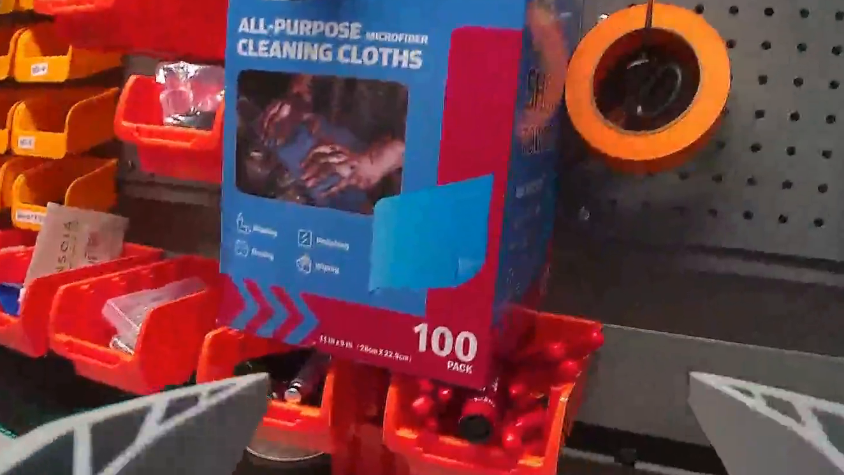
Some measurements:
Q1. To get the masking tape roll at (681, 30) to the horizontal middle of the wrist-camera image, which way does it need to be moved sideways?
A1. Left

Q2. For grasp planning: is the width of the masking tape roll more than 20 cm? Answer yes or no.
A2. No

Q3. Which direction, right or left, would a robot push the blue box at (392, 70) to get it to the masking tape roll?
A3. Right

